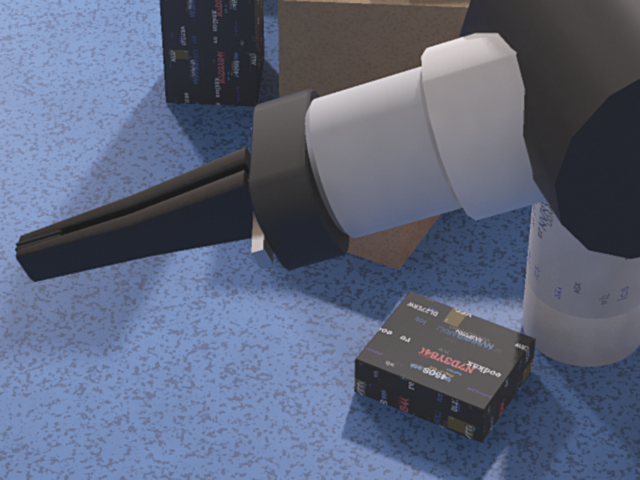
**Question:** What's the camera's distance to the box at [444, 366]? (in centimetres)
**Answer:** 115cm, roughly.

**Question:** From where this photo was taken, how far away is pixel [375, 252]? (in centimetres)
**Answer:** It's 126cm away.

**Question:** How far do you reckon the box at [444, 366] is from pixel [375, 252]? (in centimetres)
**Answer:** Estimated: 13cm.

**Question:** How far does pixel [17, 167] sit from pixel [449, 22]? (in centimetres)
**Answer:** About 31cm.

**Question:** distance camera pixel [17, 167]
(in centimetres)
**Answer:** Its depth is about 134cm.

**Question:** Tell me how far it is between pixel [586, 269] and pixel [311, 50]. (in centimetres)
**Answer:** Close to 27cm.

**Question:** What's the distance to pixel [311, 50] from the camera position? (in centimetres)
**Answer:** Estimated at 130cm.

